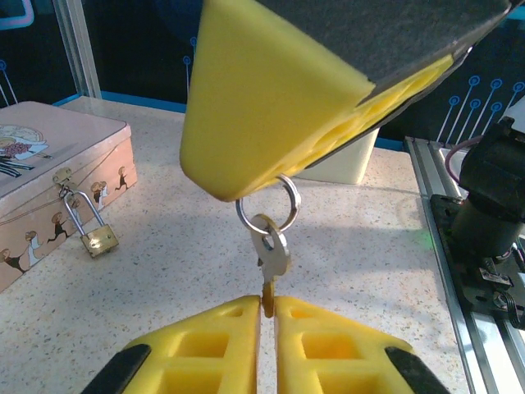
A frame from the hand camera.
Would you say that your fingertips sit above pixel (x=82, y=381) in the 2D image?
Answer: Yep.
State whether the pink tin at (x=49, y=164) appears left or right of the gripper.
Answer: left
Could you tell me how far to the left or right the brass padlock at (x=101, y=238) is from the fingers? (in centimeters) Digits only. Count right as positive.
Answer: -17.5
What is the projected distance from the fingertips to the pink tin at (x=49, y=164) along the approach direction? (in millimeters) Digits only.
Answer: 229
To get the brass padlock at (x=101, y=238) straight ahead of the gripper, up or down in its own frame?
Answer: down
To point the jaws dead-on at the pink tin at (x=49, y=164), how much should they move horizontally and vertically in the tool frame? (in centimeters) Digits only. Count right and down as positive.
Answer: -22.1, 4.4
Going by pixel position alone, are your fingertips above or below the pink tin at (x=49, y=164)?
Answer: Below.
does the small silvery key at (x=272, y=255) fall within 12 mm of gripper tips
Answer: Nope.
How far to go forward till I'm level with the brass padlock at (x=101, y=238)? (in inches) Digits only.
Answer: 8.2
